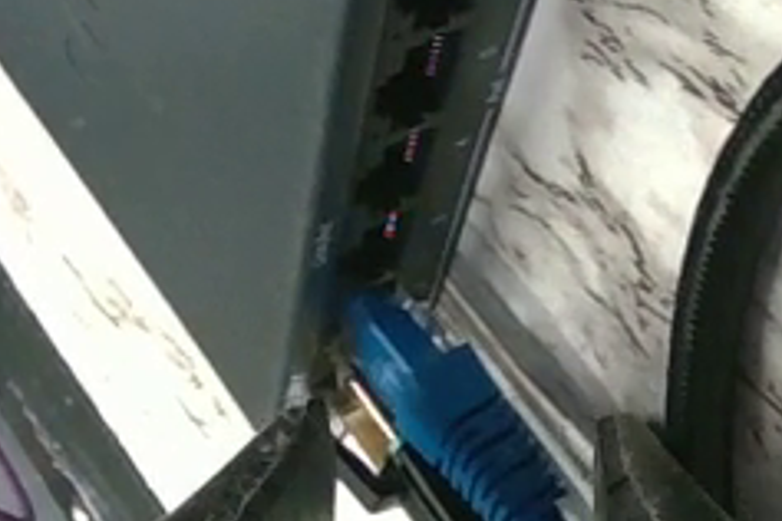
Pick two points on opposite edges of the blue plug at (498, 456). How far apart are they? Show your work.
Real size ~ 1.1 cm
Opposite edges: (455, 487), (531, 433)
Apparent size = sqrt((531 - 455)**2 + (487 - 433)**2) = 93 px
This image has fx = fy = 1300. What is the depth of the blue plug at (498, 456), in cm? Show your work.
Depth = focal length * real size / apparent size = 1300 * 1.1 / 93 = 15.4 cm
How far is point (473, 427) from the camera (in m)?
0.15
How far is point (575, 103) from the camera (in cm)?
13.1
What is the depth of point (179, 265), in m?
0.17
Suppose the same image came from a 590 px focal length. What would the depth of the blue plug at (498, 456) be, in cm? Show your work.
Depth = focal length * real size / apparent size = 590 * 1.1 / 93 = 7.0 cm
